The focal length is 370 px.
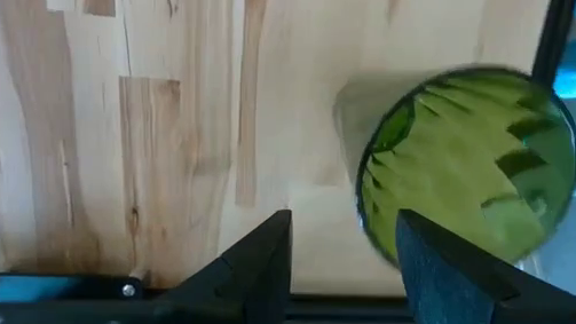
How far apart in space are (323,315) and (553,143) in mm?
259

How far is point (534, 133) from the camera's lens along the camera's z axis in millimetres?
143

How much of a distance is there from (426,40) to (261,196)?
18.0 cm

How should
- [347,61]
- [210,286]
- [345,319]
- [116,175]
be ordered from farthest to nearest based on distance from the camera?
1. [345,319]
2. [116,175]
3. [347,61]
4. [210,286]

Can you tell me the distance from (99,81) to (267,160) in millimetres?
137

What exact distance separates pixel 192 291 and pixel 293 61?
240 millimetres

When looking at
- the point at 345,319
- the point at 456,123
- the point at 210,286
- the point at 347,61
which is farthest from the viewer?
the point at 345,319

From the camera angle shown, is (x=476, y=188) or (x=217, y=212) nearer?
(x=476, y=188)

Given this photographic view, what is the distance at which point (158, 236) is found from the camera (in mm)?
320

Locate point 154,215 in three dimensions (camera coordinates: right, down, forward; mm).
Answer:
(-110, 44, 314)

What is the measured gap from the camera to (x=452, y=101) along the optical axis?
0.15 meters

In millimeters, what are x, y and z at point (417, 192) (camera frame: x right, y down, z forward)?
(54, 13, 152)

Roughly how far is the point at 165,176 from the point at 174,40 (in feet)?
0.35

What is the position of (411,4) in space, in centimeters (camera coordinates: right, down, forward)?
(9.2, -11.8, 26.9)

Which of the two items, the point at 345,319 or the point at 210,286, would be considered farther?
the point at 345,319

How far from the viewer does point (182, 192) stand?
0.31 m

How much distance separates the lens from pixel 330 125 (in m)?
0.29

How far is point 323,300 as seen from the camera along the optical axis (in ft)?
1.12

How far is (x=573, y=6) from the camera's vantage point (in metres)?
0.27

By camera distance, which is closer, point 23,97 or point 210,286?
point 210,286

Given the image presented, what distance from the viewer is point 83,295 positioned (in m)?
0.30

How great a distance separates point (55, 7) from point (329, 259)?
285 millimetres

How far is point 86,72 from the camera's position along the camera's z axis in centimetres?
27.9
